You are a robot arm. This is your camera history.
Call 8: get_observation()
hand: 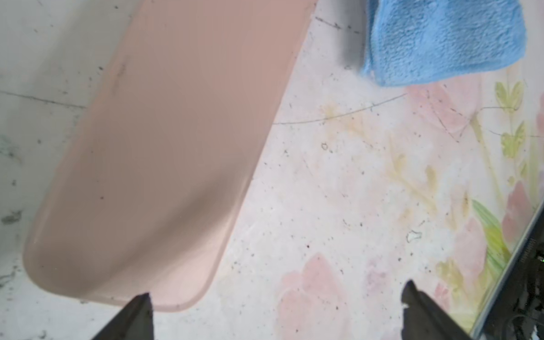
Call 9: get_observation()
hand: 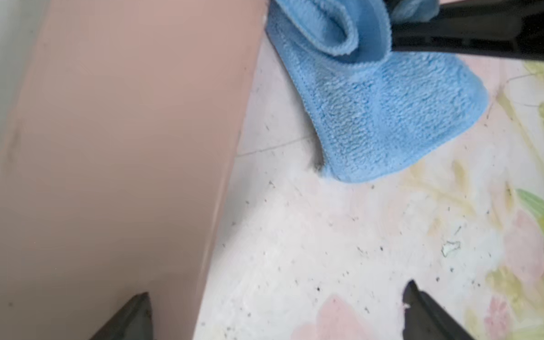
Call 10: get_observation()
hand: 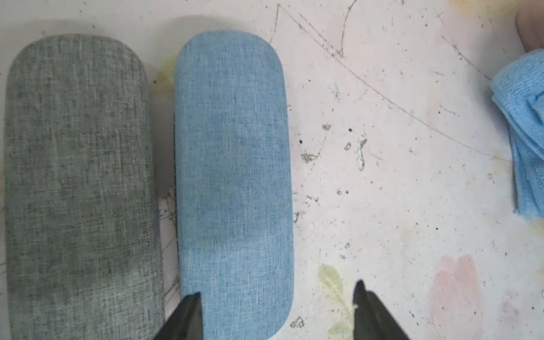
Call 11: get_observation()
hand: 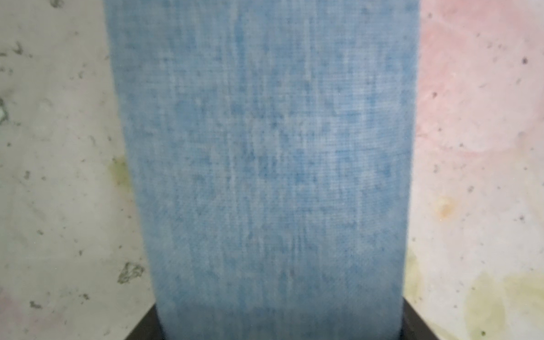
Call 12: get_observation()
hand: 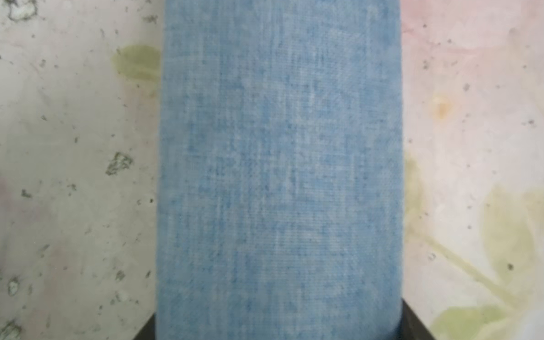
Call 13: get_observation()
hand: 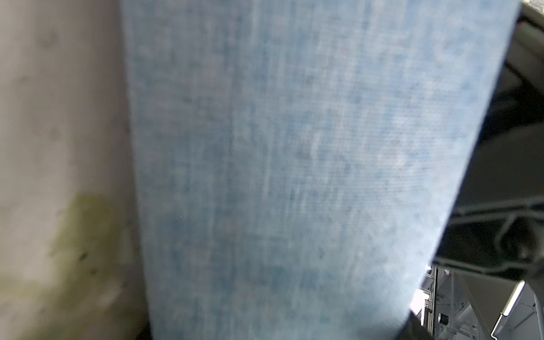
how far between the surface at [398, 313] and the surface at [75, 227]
Roughly 6.9 cm in a straight line.
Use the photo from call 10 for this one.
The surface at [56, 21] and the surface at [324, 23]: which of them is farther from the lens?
The farther one is the surface at [324, 23].
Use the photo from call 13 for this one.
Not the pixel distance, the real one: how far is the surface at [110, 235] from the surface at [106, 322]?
It comes to 2.1 cm.
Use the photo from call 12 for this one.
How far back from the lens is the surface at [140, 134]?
Close to 10.8 cm.
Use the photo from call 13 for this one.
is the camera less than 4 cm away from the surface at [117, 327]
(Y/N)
N
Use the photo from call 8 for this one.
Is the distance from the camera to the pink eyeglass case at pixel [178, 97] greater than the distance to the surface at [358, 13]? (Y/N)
N
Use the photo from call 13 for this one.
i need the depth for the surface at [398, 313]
7.3 cm, roughly.
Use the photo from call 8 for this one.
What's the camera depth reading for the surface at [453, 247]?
That's 27.7 cm.
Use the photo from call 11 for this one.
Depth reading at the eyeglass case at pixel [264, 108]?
It's 5.8 cm away.
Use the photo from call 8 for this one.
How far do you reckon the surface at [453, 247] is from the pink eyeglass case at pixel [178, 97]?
My estimate is 26.8 cm.
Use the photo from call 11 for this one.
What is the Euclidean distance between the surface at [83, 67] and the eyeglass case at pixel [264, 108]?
Around 6.8 cm, point to point.
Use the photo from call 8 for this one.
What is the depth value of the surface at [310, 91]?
It's 18.3 cm away.
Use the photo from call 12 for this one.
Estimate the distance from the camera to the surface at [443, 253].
About 10.5 cm from the camera.
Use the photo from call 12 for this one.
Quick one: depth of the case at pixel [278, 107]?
That's 6.8 cm.
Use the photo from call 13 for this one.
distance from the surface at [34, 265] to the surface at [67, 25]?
Somewhere around 3.6 cm.
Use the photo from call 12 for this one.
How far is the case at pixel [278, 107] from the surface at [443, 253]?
About 7.8 cm apart.
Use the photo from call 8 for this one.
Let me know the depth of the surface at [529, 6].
Its depth is about 30.5 cm.
